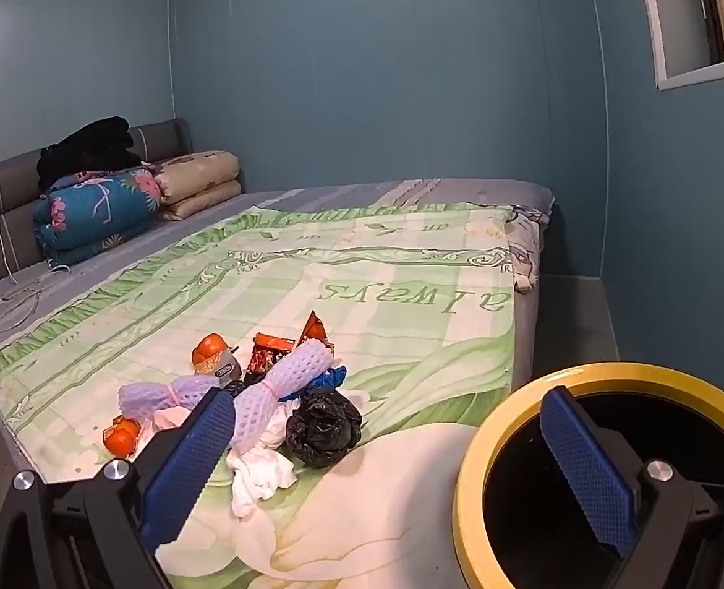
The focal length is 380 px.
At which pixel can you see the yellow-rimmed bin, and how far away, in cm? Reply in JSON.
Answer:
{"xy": [536, 528], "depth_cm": 26.2}

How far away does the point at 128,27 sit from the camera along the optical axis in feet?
5.770

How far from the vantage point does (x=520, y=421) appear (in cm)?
27.5

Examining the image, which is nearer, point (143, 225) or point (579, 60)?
point (579, 60)

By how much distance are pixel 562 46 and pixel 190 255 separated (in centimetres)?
170.1

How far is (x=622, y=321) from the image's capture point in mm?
1080

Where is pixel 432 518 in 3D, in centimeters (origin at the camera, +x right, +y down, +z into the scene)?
(5.5, 18.5, 27.1)

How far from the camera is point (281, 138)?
6.753 feet

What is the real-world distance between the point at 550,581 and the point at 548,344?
112.6cm

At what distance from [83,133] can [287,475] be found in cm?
189.7

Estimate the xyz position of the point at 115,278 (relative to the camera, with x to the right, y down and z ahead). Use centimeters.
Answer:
(-78.8, -4.2, 103.0)

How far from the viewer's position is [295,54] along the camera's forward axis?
1.790 meters

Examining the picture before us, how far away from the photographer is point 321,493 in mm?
304

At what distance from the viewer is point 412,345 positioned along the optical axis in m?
0.507

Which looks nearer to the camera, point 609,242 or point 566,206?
point 609,242

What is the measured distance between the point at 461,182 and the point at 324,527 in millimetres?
1584

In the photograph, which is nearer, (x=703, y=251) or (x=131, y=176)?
(x=703, y=251)

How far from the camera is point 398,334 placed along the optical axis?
21.17 inches
